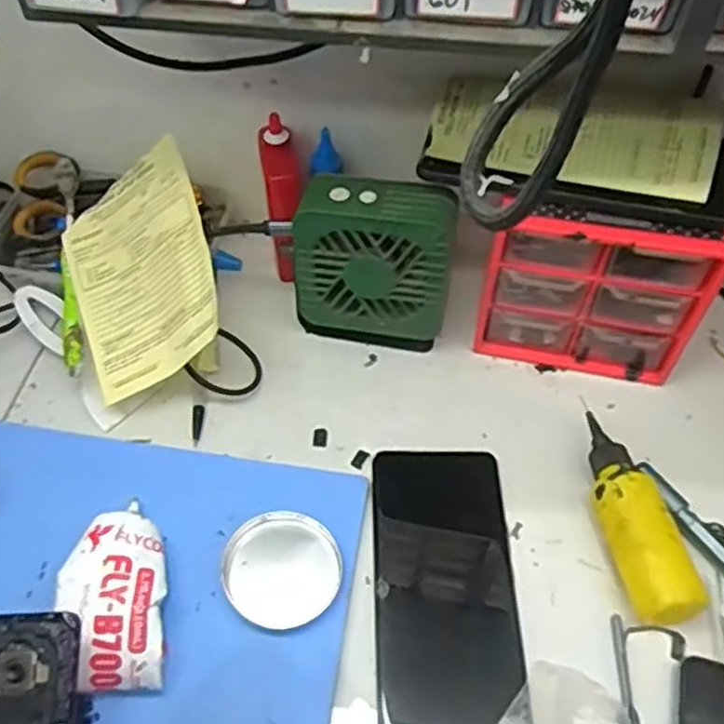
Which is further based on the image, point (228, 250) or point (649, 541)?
point (228, 250)

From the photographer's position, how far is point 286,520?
42.1 cm

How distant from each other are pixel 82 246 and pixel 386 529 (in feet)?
0.921

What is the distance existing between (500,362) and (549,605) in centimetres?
16.1

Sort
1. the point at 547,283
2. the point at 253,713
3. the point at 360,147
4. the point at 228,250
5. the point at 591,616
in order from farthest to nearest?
the point at 228,250
the point at 360,147
the point at 547,283
the point at 591,616
the point at 253,713

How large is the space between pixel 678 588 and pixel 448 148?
26.7 centimetres

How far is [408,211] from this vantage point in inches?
17.23

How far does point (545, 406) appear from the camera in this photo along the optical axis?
0.488m

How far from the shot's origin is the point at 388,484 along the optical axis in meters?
0.446

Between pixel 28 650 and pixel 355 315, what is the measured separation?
273mm

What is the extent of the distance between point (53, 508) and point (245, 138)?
27.5 cm

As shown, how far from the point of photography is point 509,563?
423 mm

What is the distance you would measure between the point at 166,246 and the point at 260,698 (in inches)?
10.80

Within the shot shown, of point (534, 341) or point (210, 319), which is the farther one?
point (534, 341)

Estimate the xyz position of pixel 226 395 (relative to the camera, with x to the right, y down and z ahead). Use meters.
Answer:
(-0.089, 0.021, 0.484)

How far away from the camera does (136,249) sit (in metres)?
0.486

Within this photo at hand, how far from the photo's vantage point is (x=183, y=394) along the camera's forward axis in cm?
48.7

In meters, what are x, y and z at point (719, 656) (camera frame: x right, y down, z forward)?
(0.178, 0.147, 0.390)

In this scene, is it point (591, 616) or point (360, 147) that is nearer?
point (591, 616)

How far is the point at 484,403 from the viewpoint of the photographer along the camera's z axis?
489 mm

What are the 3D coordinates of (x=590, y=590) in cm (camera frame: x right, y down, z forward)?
(12.4, 12.5, 42.1)

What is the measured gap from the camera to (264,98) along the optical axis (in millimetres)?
492

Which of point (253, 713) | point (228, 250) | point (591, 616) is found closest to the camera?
point (253, 713)
